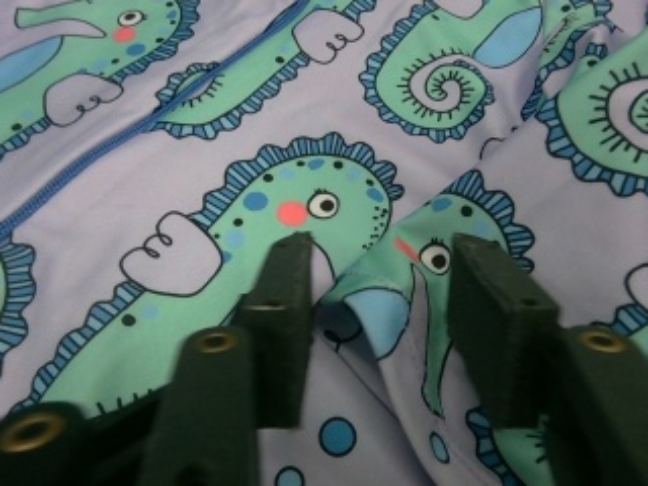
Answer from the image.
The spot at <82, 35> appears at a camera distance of 6 in.
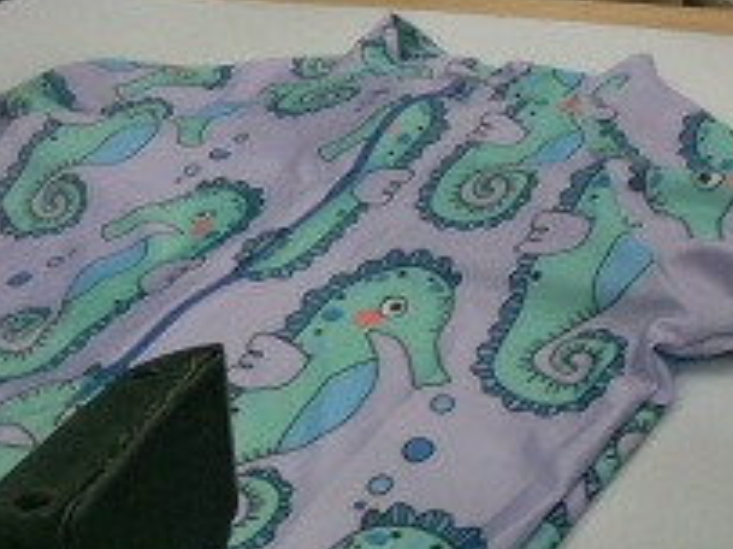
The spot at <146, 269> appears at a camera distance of 11 in.
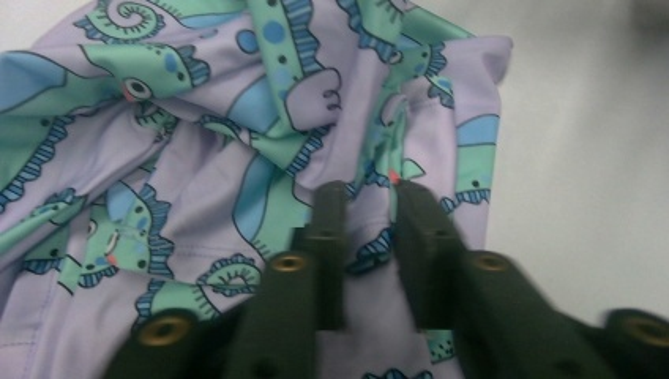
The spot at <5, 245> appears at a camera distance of 5 in.
